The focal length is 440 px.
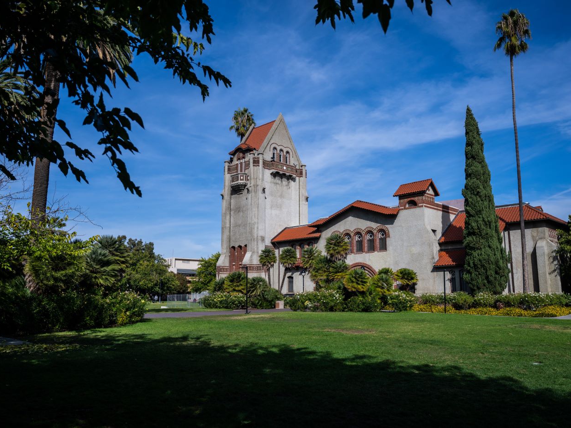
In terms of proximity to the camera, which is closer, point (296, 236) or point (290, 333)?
point (290, 333)

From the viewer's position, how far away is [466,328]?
17.5 metres

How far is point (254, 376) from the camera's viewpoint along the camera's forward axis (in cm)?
813

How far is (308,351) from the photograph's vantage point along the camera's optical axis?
1120 cm

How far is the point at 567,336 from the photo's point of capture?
14517 millimetres

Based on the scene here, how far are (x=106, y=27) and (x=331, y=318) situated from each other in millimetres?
18672

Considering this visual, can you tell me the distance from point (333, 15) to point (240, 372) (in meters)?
6.65

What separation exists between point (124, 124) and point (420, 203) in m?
32.8

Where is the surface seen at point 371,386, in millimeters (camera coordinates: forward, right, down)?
(7401, 1461, 2936)

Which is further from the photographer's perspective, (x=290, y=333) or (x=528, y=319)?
(x=528, y=319)

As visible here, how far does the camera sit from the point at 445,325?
18.9 meters

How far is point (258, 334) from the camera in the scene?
15515 millimetres

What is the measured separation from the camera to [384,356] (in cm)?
1052

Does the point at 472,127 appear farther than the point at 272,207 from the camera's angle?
No

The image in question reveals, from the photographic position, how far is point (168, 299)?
66.7 metres

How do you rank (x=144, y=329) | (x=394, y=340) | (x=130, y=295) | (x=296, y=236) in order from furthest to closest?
(x=296, y=236)
(x=130, y=295)
(x=144, y=329)
(x=394, y=340)

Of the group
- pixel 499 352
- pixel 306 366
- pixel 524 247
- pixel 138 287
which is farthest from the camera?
pixel 138 287

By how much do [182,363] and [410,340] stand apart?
293 inches

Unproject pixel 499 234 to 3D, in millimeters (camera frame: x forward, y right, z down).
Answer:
(30853, 15345, 1451)

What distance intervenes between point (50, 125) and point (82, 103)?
4.80 ft

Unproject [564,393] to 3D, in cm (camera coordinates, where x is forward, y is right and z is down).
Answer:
(687, 447, 288)

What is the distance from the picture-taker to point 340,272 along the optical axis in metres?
36.3

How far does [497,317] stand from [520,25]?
2266 cm
